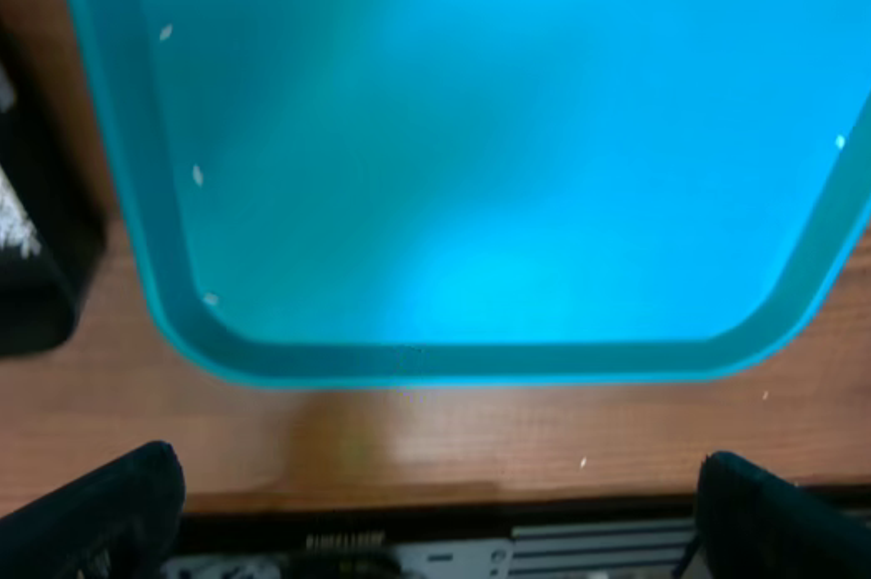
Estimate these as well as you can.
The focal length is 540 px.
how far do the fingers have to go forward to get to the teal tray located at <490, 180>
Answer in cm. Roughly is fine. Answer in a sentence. That'd be 14 centimetres.
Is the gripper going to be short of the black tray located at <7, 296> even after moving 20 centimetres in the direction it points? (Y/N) N
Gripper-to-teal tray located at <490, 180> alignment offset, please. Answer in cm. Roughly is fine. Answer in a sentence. I'd say 2 centimetres right and 1 centimetre up.
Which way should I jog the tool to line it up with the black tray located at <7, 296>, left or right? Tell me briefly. From what I can see, left.
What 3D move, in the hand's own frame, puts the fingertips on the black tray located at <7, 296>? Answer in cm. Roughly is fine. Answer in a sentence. Move 18 centimetres left, 3 centimetres down and 12 centimetres forward.
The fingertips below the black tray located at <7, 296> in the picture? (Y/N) Y.
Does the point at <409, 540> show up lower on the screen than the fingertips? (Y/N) Y.
